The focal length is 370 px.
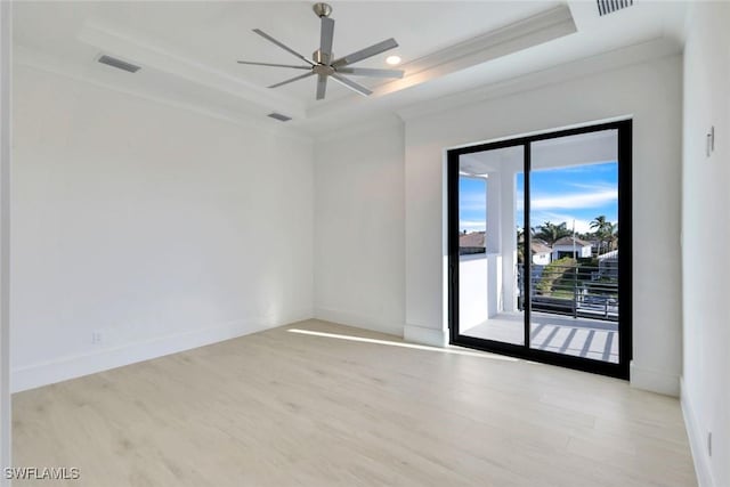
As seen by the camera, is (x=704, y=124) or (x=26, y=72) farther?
(x=26, y=72)

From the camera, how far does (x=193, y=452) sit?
7.25 ft

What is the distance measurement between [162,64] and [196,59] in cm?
31

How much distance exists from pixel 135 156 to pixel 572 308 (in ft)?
18.4

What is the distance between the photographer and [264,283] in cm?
506

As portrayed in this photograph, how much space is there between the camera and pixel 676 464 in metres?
2.07

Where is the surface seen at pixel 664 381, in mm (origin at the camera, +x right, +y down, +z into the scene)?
(2413, 1112, 2943)

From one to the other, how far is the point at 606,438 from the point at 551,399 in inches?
21.7

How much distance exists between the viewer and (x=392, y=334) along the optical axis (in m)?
4.80

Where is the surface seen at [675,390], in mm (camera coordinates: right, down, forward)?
(2460, 1165, 2891)

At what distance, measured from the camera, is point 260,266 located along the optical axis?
5.02 m

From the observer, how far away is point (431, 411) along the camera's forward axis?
2.71 metres

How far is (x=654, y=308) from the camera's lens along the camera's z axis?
9.86ft

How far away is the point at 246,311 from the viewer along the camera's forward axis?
4.84 m

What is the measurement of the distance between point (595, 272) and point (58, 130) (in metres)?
5.80

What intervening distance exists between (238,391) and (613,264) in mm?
4197

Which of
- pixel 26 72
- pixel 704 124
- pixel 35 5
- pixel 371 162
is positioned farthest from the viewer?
pixel 371 162

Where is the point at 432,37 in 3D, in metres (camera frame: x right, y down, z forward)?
(0.60, -1.82, 3.22)

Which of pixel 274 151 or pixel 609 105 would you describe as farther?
pixel 274 151

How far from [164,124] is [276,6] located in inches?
80.5

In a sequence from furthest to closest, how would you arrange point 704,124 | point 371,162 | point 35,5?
point 371,162 → point 35,5 → point 704,124

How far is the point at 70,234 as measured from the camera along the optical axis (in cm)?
335

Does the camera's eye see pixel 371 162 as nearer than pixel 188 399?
No
